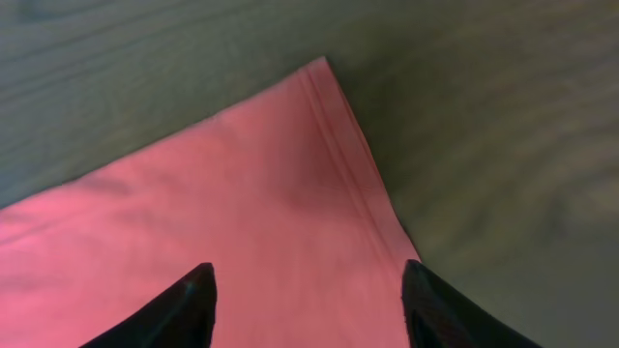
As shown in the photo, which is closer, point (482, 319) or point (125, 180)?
point (482, 319)

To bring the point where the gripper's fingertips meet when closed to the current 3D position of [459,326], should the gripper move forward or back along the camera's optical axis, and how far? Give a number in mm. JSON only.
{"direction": "back", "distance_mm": 34}

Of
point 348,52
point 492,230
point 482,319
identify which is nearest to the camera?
point 482,319

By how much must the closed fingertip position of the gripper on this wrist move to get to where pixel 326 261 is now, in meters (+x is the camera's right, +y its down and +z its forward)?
(0.011, 0.014, 0.077)

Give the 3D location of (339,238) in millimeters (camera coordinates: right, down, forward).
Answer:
(18, 36, 173)

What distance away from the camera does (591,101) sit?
6.48 inches

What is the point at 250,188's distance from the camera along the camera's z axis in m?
0.18

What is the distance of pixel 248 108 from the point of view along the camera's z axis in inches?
7.51

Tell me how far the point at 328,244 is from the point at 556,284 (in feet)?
0.38

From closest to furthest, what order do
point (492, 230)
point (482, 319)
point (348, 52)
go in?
point (482, 319)
point (492, 230)
point (348, 52)

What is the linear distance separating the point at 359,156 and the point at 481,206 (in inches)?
2.73

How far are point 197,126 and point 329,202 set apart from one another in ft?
0.31

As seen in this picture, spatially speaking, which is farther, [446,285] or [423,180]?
[423,180]

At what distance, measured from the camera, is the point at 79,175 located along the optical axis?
0.655 feet

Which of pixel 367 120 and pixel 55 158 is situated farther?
pixel 55 158

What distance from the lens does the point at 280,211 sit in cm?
17.9

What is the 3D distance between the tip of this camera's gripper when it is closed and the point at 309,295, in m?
0.08

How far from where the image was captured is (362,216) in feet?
0.57

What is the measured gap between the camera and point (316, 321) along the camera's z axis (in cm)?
16.8

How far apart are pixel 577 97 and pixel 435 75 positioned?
0.242ft

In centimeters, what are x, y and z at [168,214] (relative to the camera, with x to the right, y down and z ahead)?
(-8.3, 2.5, 18.8)

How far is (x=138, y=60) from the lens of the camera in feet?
0.68

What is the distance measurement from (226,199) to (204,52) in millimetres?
96

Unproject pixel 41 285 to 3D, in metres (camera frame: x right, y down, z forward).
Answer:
(-0.164, 0.070, 0.192)

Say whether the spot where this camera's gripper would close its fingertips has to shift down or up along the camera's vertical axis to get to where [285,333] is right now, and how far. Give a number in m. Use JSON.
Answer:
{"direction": "down", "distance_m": 0.053}

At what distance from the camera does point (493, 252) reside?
0.16 metres

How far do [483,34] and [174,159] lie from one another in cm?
19.6
